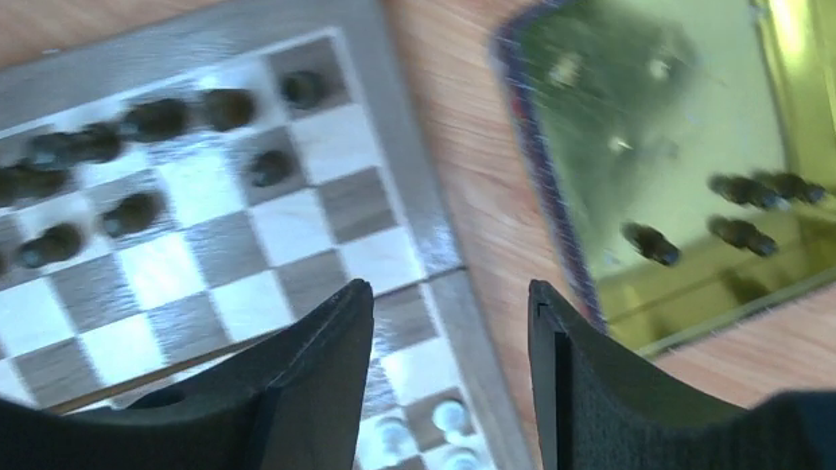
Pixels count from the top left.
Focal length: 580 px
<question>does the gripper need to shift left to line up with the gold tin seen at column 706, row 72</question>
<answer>No</answer>
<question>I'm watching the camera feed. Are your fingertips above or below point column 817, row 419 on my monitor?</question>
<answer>Above</answer>
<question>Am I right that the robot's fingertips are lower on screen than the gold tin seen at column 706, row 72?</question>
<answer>Yes</answer>
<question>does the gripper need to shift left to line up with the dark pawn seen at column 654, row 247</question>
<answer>No</answer>
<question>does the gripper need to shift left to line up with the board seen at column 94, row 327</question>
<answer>Yes</answer>
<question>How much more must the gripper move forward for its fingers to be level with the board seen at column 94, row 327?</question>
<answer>~4.8 cm</answer>
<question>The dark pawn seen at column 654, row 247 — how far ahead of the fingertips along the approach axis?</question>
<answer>~10.1 cm</answer>
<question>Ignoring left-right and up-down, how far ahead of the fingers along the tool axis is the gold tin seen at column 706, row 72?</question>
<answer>~16.9 cm</answer>
